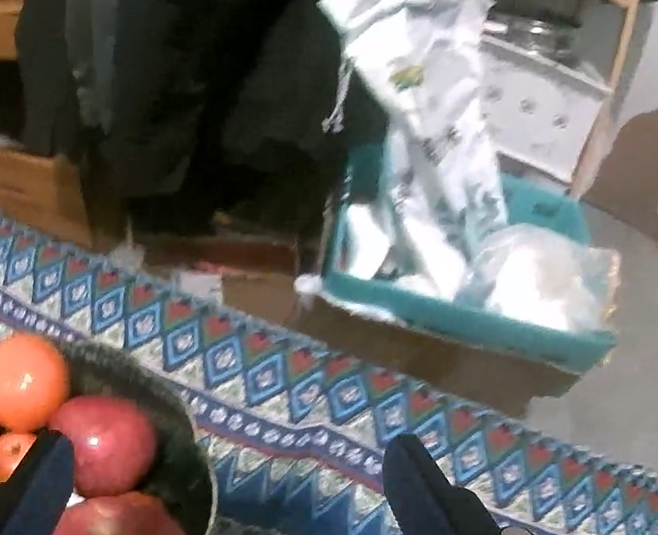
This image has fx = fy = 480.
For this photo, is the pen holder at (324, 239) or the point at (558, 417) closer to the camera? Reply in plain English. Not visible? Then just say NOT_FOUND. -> NOT_FOUND
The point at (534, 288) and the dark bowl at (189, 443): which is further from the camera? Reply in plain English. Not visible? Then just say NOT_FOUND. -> Probably the point at (534, 288).
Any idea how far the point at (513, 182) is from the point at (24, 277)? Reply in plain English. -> Somewhere around 62.6 centimetres.
